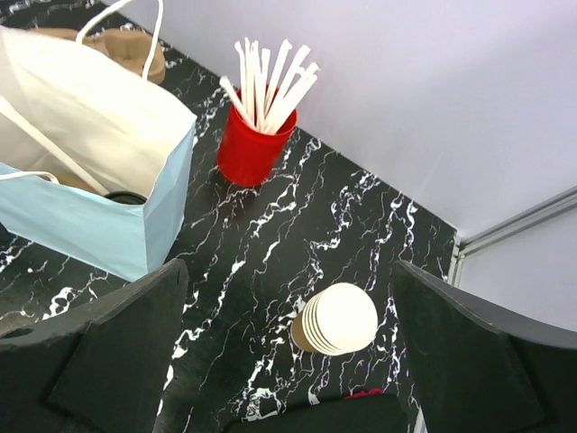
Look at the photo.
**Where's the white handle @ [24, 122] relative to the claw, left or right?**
Left.

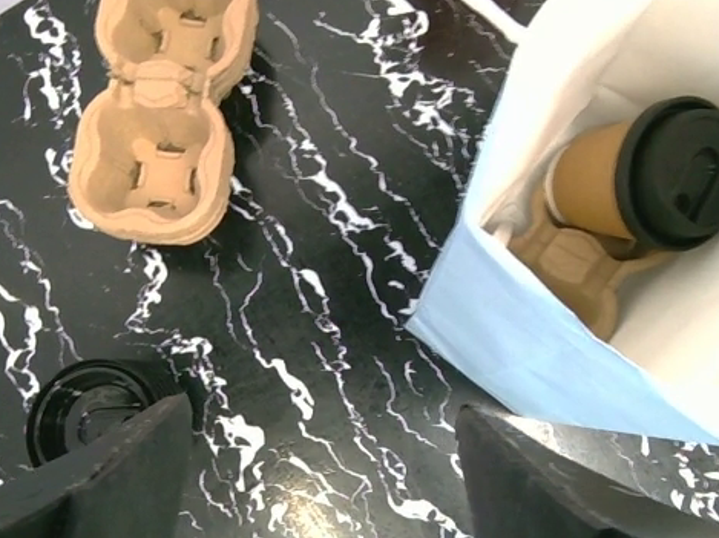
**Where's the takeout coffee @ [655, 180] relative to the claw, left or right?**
Right.

